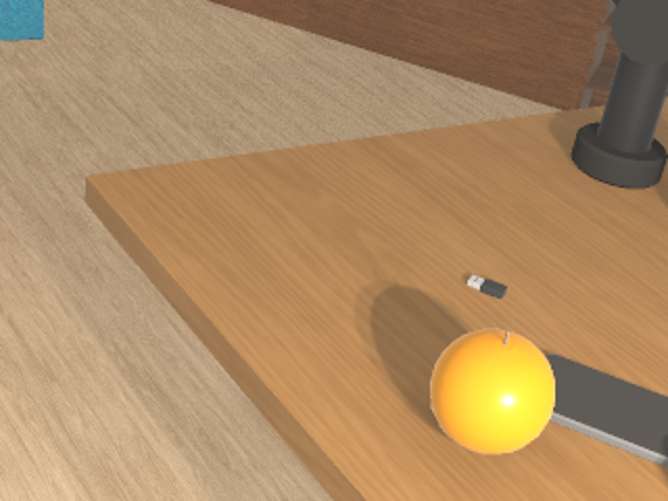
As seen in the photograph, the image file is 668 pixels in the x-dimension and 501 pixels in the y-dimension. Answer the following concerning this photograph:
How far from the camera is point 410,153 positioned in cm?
102.6

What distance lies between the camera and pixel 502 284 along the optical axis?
81.1 centimetres

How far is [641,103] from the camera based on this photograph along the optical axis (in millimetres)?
995

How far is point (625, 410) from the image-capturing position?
683 millimetres

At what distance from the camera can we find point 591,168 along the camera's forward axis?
103.1 cm
